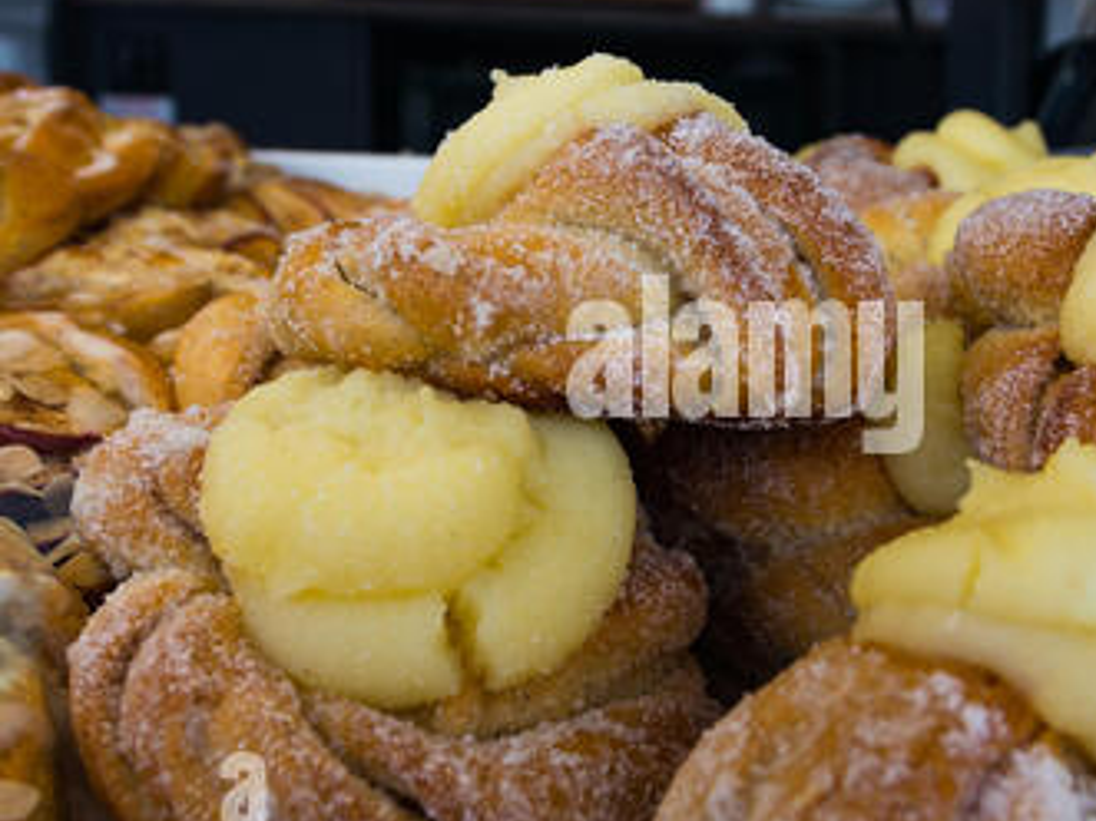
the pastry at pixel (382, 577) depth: 0.345 m
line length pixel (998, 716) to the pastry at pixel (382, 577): 0.110 m
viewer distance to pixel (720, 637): 0.415 m
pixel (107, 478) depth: 0.388 m
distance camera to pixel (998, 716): 0.306 m
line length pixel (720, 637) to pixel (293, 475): 0.106 m
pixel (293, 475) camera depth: 0.348 m
